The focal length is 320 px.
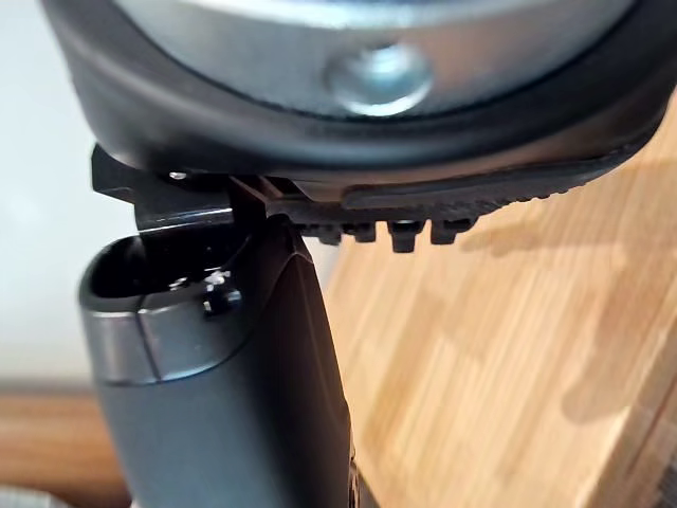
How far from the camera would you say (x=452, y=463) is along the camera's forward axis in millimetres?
240

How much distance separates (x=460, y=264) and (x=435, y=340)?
0.224 ft

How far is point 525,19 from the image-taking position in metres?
0.04

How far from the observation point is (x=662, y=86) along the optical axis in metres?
0.05

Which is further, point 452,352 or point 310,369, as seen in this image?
point 452,352

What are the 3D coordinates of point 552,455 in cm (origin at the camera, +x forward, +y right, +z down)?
(18.7, 12.2, 11.6)

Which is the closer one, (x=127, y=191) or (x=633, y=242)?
(x=127, y=191)

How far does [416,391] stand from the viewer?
0.922 feet

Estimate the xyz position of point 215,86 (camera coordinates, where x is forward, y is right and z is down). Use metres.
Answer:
(0.047, -0.019, -0.025)

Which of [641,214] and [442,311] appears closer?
[641,214]

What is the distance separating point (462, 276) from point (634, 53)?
0.729 ft

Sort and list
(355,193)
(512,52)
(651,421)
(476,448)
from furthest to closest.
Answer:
(476,448) > (651,421) > (355,193) > (512,52)

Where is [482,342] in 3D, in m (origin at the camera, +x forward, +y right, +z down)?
(0.234, 0.101, 0.062)

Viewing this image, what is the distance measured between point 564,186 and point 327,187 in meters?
0.05

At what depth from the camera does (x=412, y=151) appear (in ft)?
0.17

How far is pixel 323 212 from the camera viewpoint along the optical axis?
0.277 ft

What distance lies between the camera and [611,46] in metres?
0.04

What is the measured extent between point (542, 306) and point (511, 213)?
0.07 m

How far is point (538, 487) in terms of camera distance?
0.19 m

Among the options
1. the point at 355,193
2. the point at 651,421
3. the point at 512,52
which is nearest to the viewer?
the point at 512,52

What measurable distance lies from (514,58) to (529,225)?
0.665 feet

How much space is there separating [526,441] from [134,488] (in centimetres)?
22.2

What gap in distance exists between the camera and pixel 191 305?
48 mm
